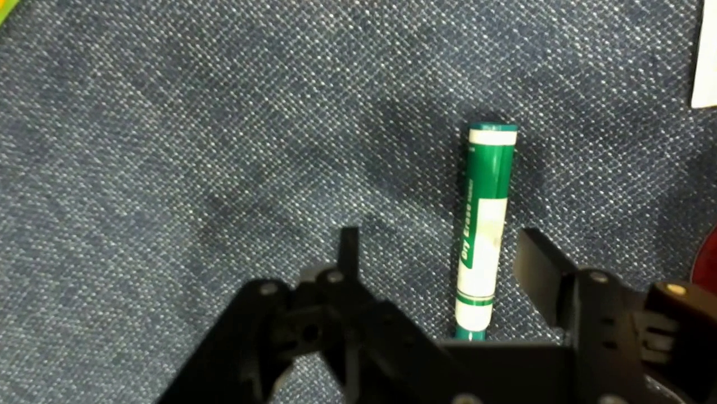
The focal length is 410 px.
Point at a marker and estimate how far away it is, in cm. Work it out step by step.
Location: (487, 224)
Edge pixels: (463, 228), (502, 234)
Apparent size = √((502 − 463)² + (234 − 228)²) = 39 px
Real size ≈ 1.8 cm
Distance = focal length × real size ÷ apparent size = 410 × 1.8 ÷ 39 = 18.9 cm
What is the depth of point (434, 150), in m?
0.19
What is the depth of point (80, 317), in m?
0.23
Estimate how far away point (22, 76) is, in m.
0.19
